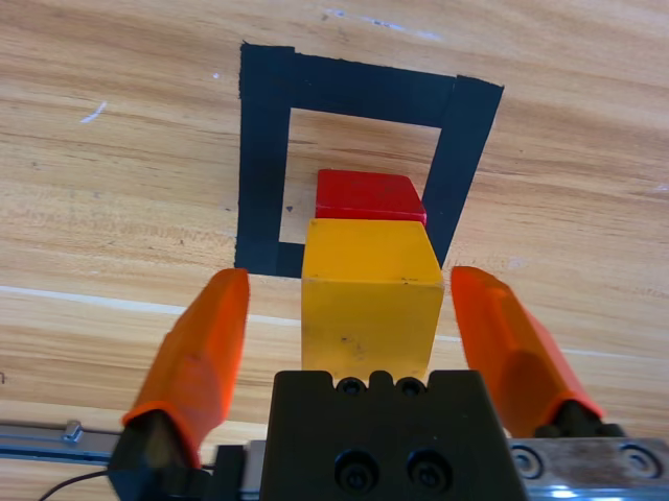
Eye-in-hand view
**farther from camera: the yellow cube at column 370, row 297 or the red cube at column 368, row 196?
A) the yellow cube B) the red cube**
B

**Which is nearest the camera out of pixel column 453, row 76 and pixel column 163, row 472?
A) pixel column 453, row 76 B) pixel column 163, row 472**
B

**Report the depth value at pixel column 394, row 451.
A) 15 centimetres B) 7 centimetres**
B

**Can you measure the yellow cube at column 370, row 297 to the red cube at column 368, row 196?
A) 5 centimetres B) 8 centimetres**
A

**Which is the closer of the two, pixel column 121, row 112 or pixel column 241, row 443?
A) pixel column 121, row 112 B) pixel column 241, row 443**
A

**Judging from the image, how far is pixel column 460, row 55 from pixel column 163, row 472?
A) 16 centimetres B) 10 centimetres**
A

